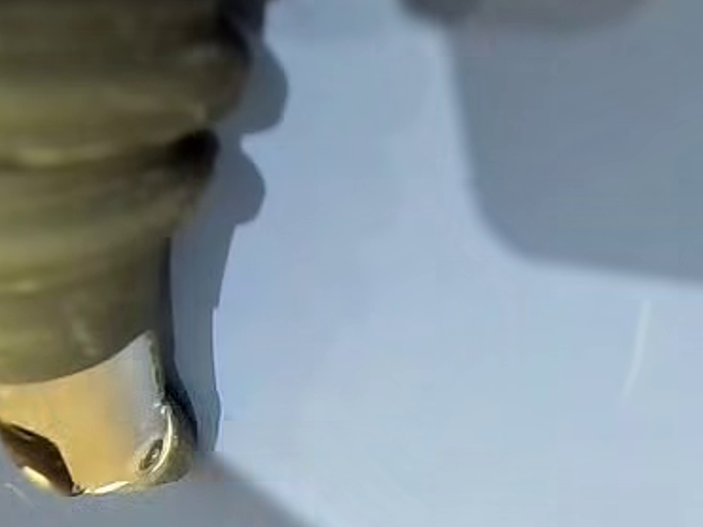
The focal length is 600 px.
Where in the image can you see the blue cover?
[561,287]

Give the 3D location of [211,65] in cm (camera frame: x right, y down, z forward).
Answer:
(-1.7, -2.4, 7.1)

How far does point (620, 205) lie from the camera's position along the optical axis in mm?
64

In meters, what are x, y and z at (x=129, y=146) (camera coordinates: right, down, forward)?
(-0.029, -0.015, 0.076)

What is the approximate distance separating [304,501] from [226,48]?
0.232ft

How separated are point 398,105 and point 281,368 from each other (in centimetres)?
4.2

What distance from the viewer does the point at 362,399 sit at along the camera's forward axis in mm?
84

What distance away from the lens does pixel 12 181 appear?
0.076m

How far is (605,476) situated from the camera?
2.90 inches

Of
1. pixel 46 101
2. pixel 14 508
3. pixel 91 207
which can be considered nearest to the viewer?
pixel 46 101

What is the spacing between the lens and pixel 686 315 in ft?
0.213

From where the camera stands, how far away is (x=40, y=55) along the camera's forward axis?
2.38 inches

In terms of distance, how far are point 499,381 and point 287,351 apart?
3.0 cm

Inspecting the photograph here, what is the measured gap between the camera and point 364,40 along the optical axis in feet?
0.228

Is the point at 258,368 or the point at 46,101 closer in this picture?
the point at 46,101

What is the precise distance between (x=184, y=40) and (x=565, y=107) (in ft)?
0.137

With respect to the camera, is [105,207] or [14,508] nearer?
[105,207]

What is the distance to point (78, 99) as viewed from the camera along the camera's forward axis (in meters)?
0.064
